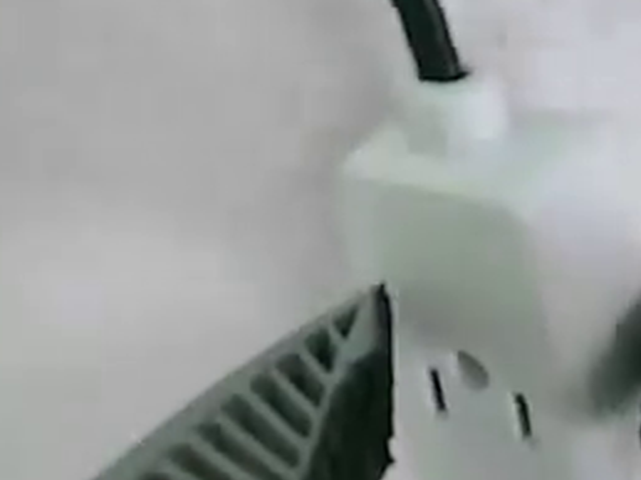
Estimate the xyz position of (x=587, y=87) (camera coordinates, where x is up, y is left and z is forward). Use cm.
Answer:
(1.6, -2.9, 11.9)

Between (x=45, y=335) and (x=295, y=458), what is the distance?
46 mm

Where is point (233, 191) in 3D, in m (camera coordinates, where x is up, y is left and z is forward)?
(0.005, 0.010, 0.128)

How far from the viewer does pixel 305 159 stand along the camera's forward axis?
12.6 cm

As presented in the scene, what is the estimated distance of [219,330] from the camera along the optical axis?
14.2 centimetres

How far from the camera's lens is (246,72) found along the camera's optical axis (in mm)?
119

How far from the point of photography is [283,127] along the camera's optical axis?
123 mm

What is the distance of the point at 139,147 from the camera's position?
4.91 inches

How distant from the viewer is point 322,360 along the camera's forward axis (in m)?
0.124

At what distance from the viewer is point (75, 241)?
13.3 cm

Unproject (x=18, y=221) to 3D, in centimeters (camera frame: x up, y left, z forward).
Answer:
(0.2, 3.4, 13.1)

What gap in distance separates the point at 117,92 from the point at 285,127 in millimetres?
18

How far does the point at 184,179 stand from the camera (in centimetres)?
12.7

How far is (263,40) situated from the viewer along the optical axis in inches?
4.58
